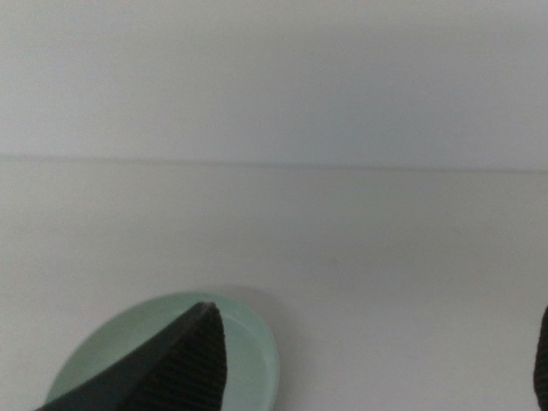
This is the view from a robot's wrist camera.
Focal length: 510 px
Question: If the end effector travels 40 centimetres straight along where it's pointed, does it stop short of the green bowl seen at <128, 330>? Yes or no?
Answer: No

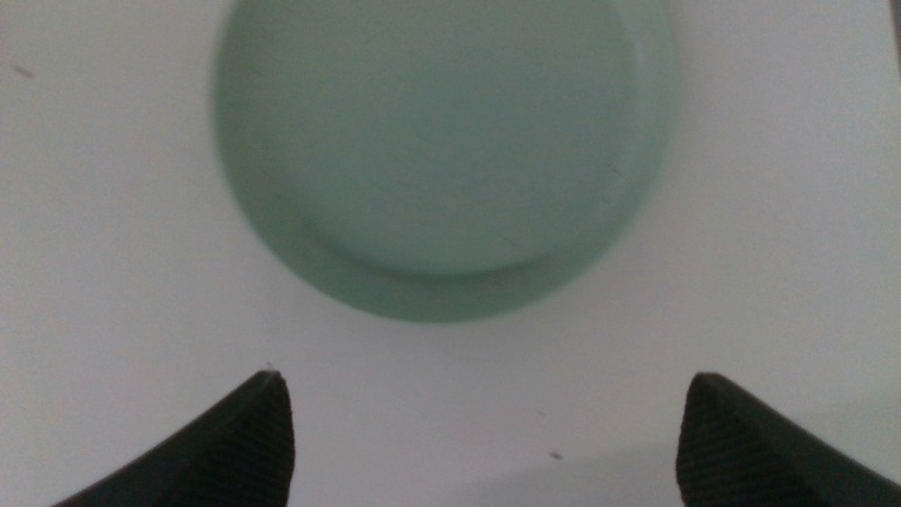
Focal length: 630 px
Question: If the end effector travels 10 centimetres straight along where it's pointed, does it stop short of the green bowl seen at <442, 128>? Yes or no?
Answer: Yes

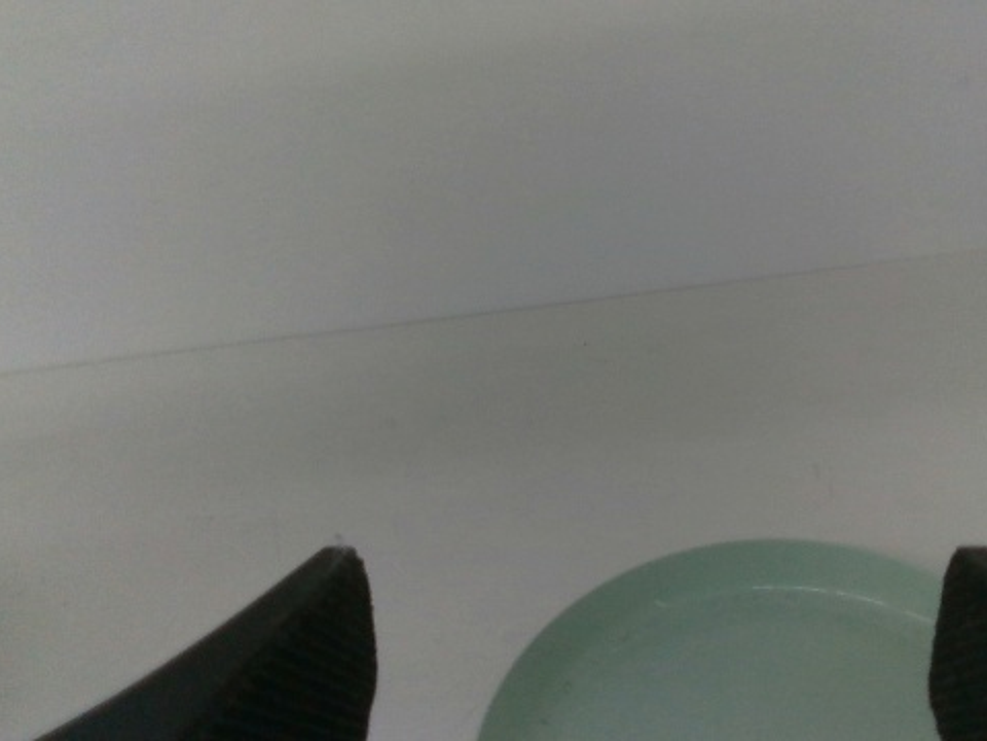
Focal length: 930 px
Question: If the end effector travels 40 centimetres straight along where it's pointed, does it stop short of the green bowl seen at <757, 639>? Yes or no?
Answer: No

